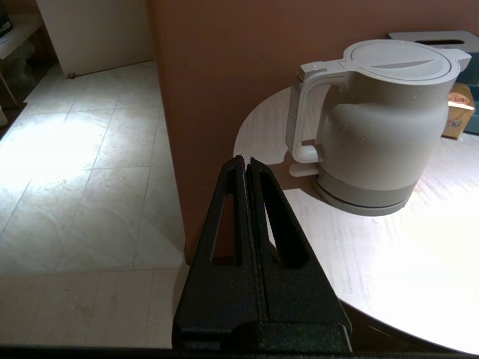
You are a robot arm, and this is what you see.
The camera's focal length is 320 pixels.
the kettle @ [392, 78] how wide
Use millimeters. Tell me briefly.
That'd be about 184 millimetres.
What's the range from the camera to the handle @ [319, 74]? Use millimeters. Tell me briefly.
It's 361 millimetres away.
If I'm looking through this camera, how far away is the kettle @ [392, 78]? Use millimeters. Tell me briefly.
The camera is 340 millimetres from the kettle @ [392, 78].
